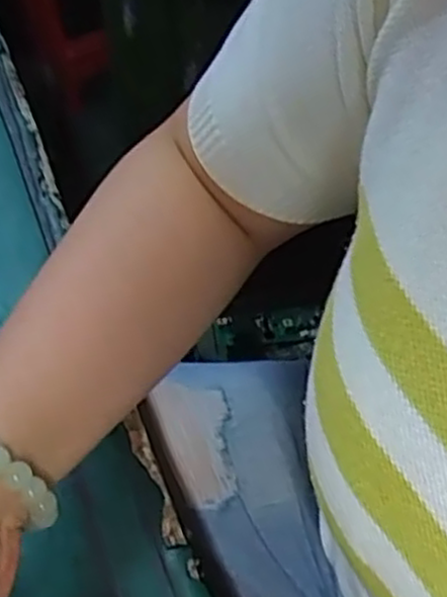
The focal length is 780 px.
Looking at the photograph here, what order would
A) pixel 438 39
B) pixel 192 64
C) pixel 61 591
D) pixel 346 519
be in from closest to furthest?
pixel 438 39
pixel 346 519
pixel 61 591
pixel 192 64

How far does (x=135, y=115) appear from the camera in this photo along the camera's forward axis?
1.44 m

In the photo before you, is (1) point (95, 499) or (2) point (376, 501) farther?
(1) point (95, 499)

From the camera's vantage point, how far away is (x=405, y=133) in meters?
0.23

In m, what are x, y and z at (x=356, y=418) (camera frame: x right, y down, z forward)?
(0.042, 0.038, 0.246)

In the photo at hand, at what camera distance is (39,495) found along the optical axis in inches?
12.27

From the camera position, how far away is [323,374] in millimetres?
273

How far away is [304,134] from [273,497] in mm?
288

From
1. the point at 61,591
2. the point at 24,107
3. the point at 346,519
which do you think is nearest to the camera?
the point at 346,519

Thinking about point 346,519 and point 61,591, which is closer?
point 346,519

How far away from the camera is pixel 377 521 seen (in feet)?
0.79

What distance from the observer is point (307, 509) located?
1.676 feet

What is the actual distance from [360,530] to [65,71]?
4.396 feet

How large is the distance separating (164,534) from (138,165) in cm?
18.8

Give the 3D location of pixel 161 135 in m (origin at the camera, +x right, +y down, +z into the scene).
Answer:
(-0.032, -0.083, 0.402)

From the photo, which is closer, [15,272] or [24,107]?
[15,272]

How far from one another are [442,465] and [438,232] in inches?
2.63

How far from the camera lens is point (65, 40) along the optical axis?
1.36 metres

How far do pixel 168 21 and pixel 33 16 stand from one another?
852 millimetres

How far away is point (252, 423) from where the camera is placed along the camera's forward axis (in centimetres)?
53.5

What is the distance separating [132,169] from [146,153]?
0.01 meters

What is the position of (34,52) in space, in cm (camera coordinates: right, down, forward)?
(-32.5, -42.3, 135.1)

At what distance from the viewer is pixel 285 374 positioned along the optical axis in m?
0.57
